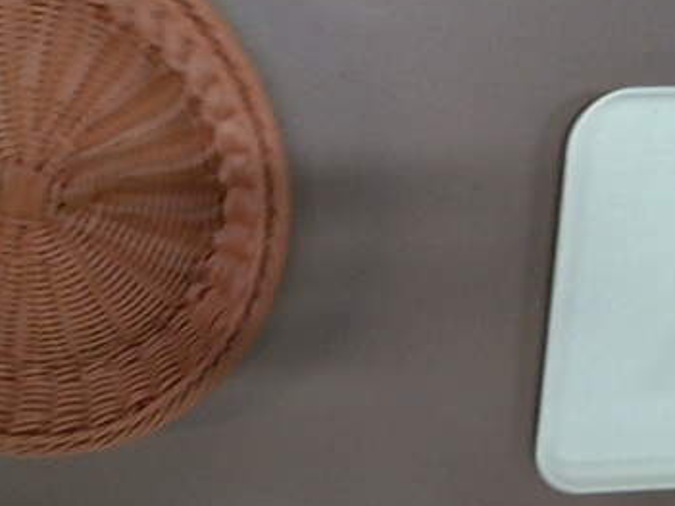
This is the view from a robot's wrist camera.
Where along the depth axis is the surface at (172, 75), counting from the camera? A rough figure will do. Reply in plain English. That's 40 centimetres.
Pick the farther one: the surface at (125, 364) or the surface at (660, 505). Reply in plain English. The surface at (660, 505), by depth.
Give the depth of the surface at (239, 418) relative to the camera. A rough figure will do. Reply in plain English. About 48 centimetres from the camera.
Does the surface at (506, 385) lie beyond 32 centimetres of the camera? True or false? True
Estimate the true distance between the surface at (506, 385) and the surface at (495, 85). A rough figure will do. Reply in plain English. They're about 19 centimetres apart.
